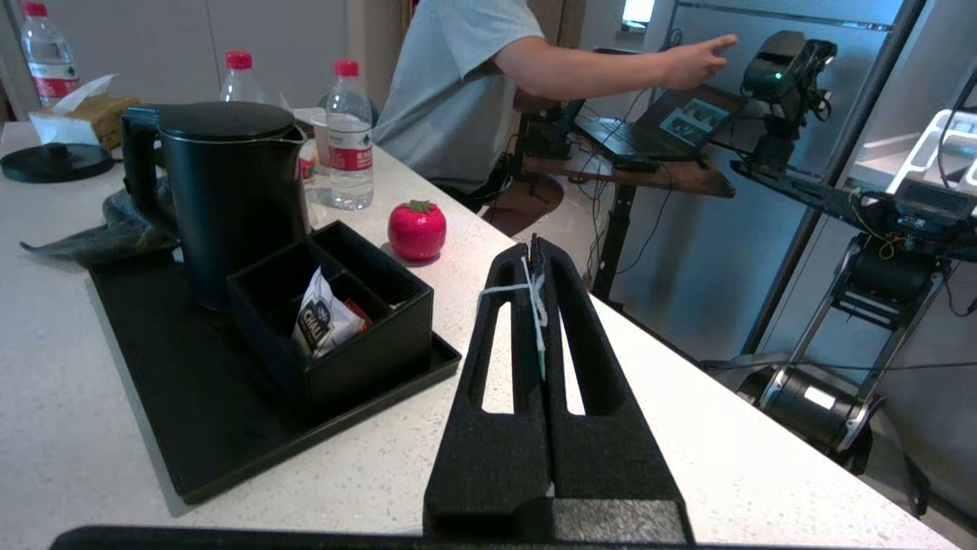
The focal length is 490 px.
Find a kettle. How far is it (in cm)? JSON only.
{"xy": [232, 142], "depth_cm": 42.5}
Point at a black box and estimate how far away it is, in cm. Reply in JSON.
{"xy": [385, 354], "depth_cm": 40.8}
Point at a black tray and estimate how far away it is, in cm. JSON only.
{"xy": [229, 425], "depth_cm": 38.6}
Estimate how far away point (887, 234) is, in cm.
95.2
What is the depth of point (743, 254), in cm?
149.1
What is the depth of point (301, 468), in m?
0.36
